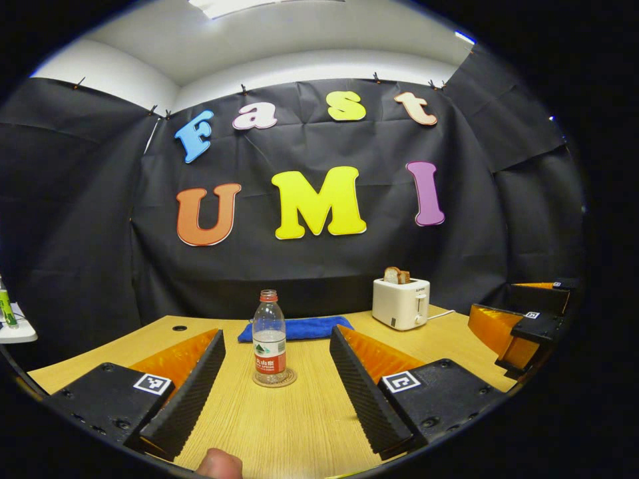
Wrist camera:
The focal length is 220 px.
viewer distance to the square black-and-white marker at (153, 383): 4.7cm
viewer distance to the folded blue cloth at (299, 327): 56.4cm
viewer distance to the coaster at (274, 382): 29.7cm
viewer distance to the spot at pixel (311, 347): 47.0cm
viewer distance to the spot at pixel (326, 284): 71.0cm
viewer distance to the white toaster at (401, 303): 53.0cm
